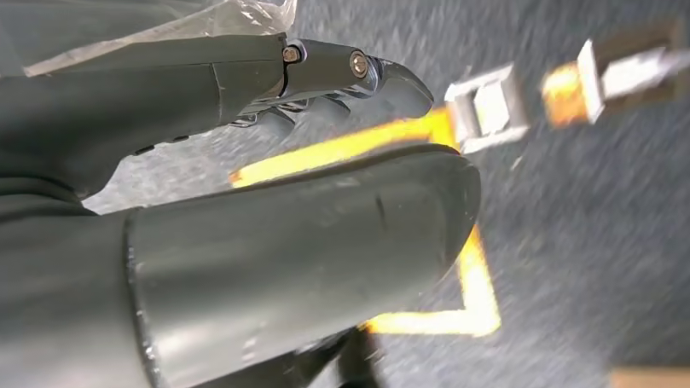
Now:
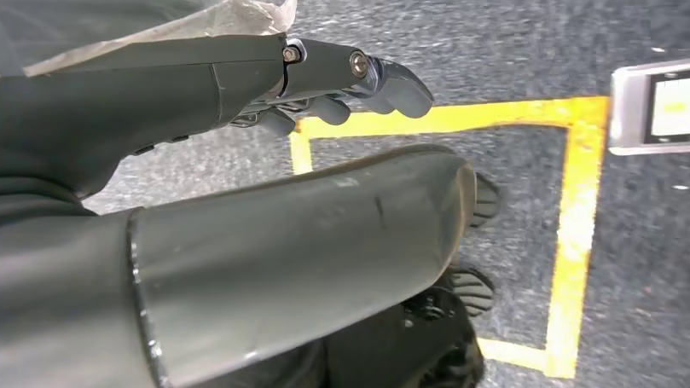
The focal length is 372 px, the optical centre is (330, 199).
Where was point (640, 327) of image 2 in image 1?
[528, 273]
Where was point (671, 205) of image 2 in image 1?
[515, 177]
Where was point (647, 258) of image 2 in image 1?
[515, 220]
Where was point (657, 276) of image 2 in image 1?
[525, 232]
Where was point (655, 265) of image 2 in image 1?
[522, 224]
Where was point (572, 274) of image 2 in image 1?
[471, 244]
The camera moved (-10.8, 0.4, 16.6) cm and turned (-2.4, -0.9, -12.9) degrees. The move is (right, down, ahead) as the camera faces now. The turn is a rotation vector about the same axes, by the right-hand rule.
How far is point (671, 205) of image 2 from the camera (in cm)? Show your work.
Same point in image 1: (515, 177)
Lens distortion: small
Without the rotation = (515, 177) rotated by (2.4, 0.9, 12.9) degrees = (524, 204)
Parallax in x = 524 - 671 = -147 px
Pixels from centre = 524 - 330 = 194 px
Depth = (focal length * move right - pixels from centre * move ahead) / parallax = (372 * (-10.8) - 194 * 16.6) / (-147) = (-4017.6 - 3220.4) / (-147) = -7238 / (-147) = 49.2 cm
